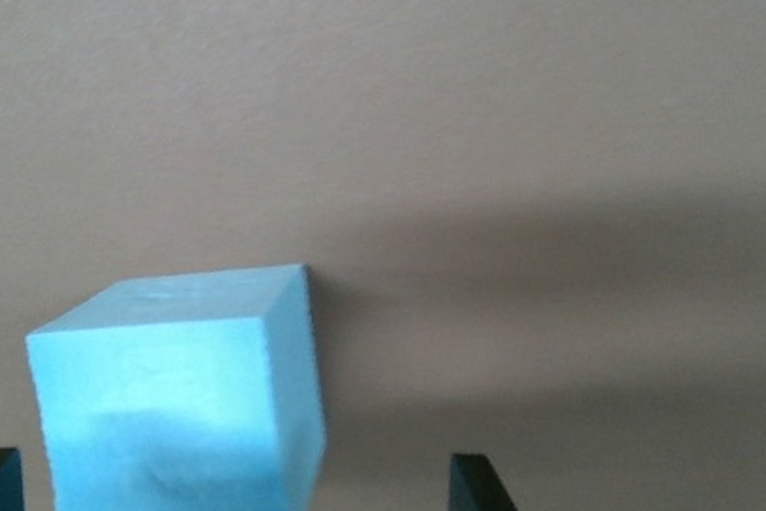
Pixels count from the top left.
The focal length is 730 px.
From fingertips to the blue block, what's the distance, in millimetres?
roughly 25 mm

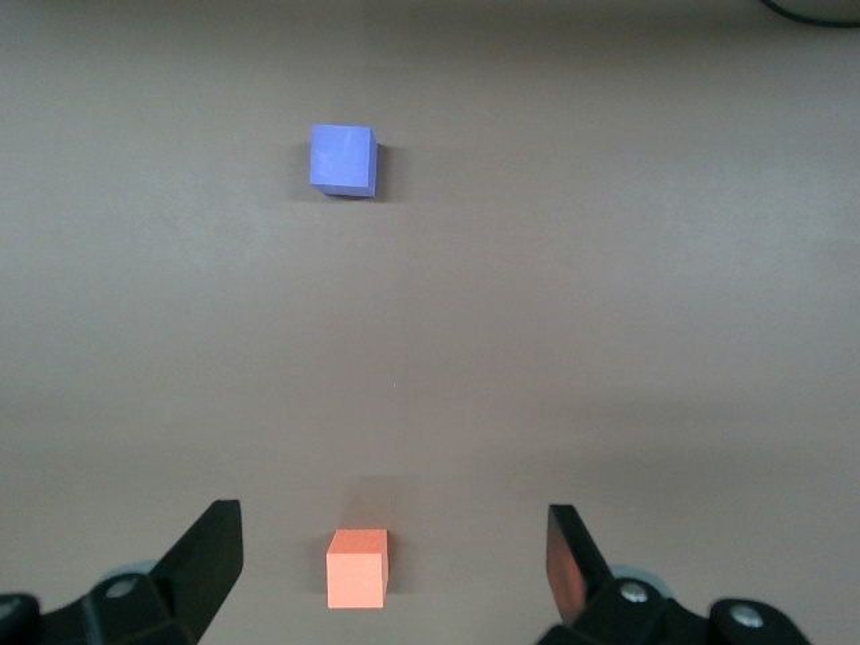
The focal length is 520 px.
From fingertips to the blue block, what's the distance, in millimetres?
roughly 443 mm

